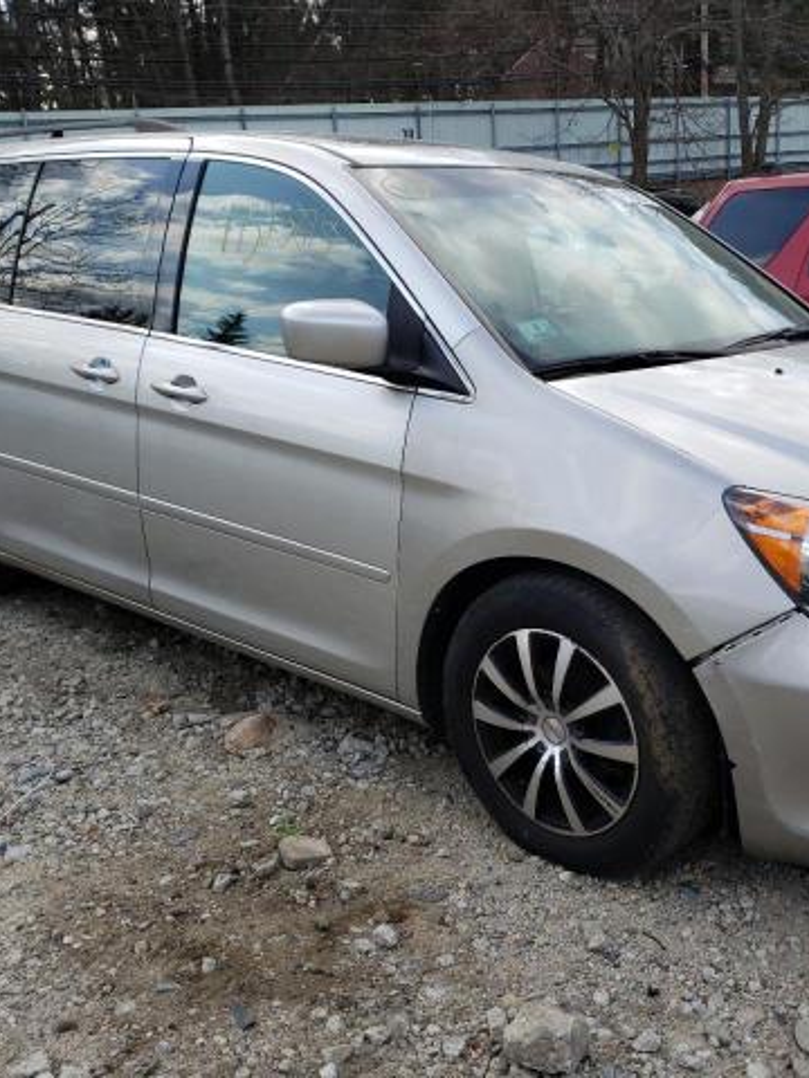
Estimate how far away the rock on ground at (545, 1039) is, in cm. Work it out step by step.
Edges: (501, 1038), (590, 1038)
Real size ≈ 17.3 cm
Size in pixels = 590 - 501 = 89 px
Focal length ≈ 1210 px
Distance from the camera = focal length · real size / size in pixels = 1210 · 17.3 / 89 = 235.2 cm
